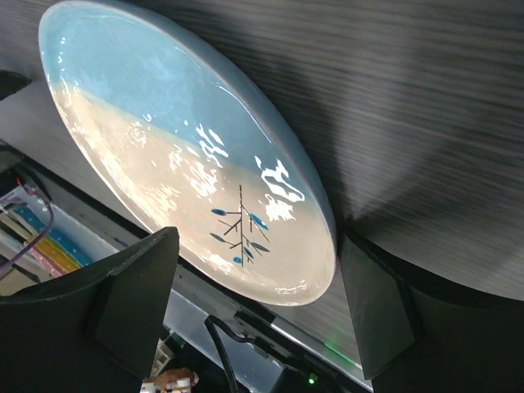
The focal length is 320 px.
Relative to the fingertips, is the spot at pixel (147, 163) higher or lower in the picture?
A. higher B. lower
A.
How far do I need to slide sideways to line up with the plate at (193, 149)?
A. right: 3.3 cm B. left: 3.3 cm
B.
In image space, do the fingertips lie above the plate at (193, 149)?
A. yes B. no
B.
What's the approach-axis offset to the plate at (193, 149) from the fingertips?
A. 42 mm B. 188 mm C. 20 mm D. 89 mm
A.
